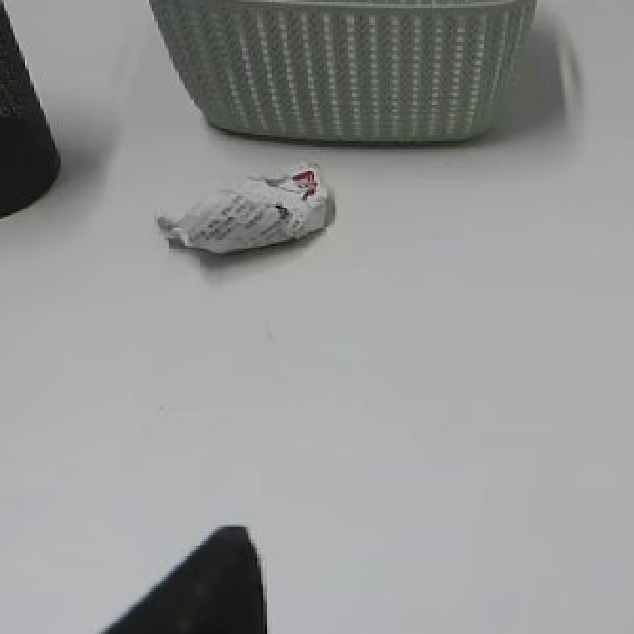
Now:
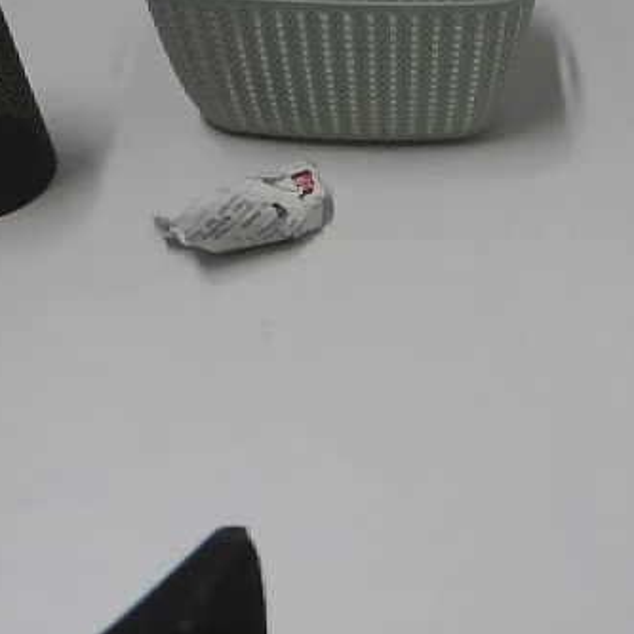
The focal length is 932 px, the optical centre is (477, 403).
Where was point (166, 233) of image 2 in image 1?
[169, 234]
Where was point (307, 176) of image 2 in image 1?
[309, 177]
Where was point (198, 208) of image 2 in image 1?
[202, 209]
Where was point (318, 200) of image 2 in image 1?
[321, 201]
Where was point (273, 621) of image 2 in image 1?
[275, 620]
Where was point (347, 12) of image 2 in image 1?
[349, 14]
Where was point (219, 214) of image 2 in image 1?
[222, 215]
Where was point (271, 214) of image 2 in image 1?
[273, 215]
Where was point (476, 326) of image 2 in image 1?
[478, 327]
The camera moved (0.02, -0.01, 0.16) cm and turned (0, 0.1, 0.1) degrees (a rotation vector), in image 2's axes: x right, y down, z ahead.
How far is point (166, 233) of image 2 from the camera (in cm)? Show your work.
In image 1: (169, 234)
Lens distortion: small
With the camera's turn undone = (169, 234) rotated by (0, -0.1, -0.1) degrees = (167, 234)
Parallax in x = 167 − 166 = 1 px, too small to triangulate
Depth ≈ 46.4 cm
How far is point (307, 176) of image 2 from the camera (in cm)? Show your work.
In image 1: (309, 177)
Lens distortion: small
With the camera's turn undone = (309, 177) rotated by (0, -0.1, -0.1) degrees = (307, 177)
Parallax in y = 177 − 176 = 1 px, too small to triangulate
Depth ≈ 46.8 cm
